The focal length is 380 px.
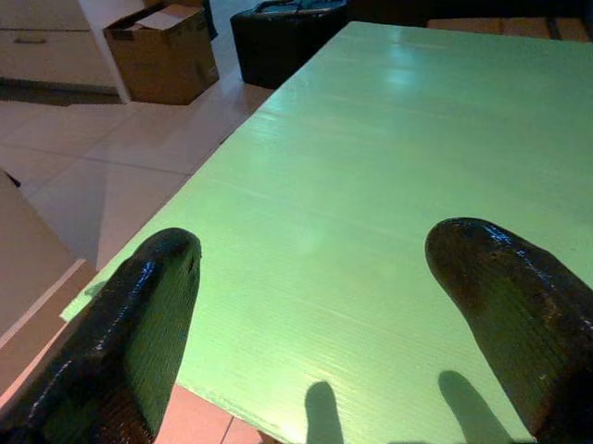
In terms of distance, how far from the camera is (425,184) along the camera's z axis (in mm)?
317

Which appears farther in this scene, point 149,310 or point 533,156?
point 533,156

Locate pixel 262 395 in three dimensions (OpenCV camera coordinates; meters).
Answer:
(-0.019, 0.099, 0.206)

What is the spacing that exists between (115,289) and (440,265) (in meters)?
0.078

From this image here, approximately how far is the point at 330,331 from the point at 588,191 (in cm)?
24.2

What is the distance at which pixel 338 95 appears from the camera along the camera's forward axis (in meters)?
0.431

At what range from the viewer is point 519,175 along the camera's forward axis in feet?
1.040

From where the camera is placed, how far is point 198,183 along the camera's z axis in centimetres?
34.2

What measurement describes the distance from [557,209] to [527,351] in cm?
27.0

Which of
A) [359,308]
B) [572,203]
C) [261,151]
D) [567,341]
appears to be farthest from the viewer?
[261,151]

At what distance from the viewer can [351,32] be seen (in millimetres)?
558

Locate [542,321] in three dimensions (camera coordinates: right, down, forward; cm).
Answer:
(4.3, 1.8, 6.5)

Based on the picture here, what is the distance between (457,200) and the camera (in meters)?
0.302

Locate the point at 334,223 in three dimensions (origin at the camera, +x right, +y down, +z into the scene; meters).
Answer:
(0.029, 0.005, 0.293)

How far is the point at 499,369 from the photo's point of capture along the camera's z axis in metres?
0.080

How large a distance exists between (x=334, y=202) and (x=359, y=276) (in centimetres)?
7.7

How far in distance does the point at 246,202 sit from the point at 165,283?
0.243 m

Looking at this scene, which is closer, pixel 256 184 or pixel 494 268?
pixel 494 268

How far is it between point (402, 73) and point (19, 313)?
923mm

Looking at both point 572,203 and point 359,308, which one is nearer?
point 359,308

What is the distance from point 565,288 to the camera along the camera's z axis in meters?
0.066

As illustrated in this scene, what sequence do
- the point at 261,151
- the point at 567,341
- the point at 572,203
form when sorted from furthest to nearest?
the point at 261,151
the point at 572,203
the point at 567,341

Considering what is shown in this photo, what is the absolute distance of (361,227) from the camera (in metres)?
0.288
